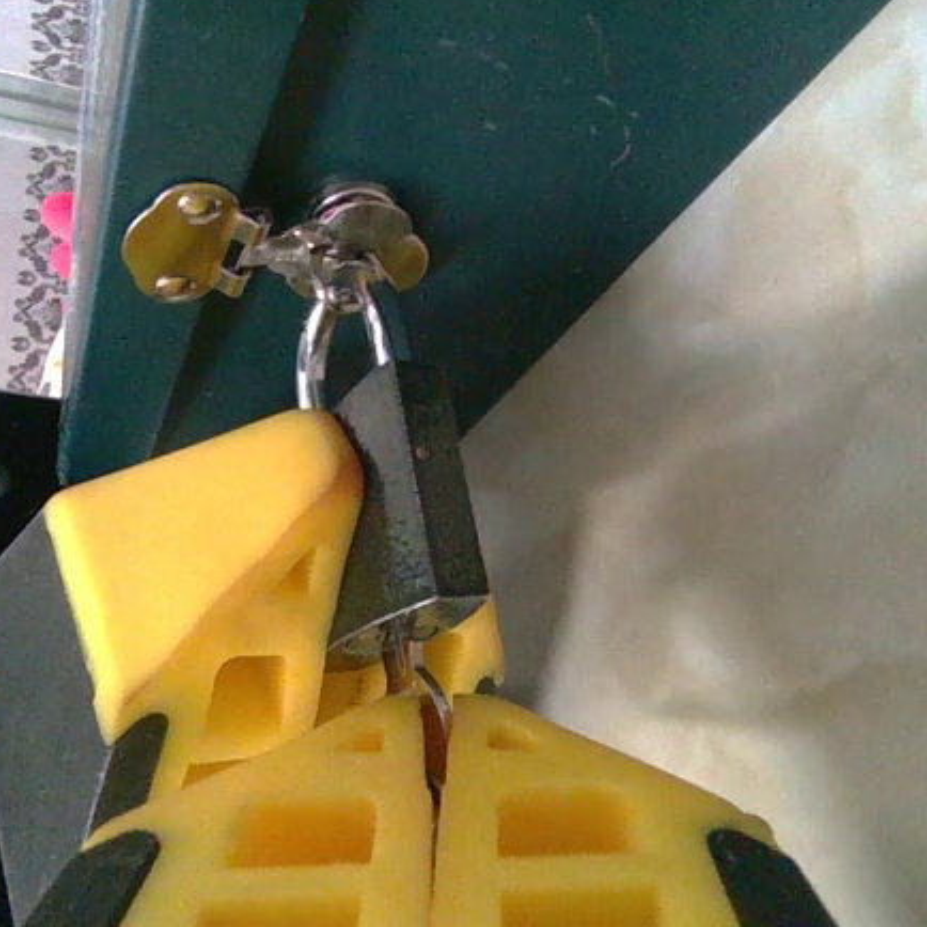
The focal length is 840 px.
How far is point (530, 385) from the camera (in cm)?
14.9
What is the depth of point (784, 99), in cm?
10.1
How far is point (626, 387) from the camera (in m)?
0.12
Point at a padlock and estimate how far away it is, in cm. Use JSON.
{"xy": [415, 584], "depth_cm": 8.9}
